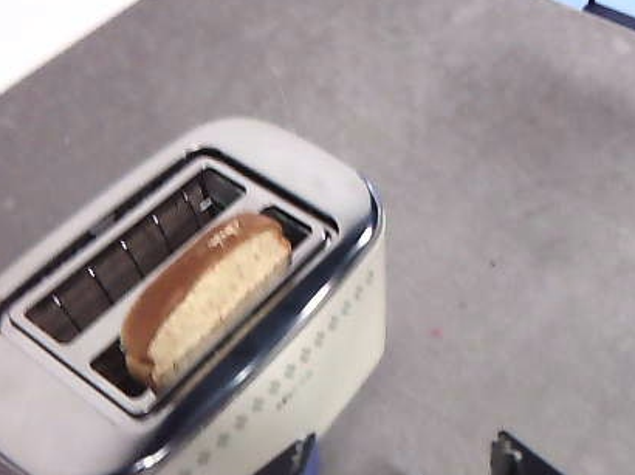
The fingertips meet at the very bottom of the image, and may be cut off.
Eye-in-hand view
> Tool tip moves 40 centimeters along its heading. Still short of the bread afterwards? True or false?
false
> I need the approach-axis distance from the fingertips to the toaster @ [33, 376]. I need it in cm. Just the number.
21.8
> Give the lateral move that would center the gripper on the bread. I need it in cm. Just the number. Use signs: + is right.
-8.6
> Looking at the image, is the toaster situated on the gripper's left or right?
left
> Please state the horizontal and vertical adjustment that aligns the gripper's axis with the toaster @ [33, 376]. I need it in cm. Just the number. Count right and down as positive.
[-19.3, 8.7]
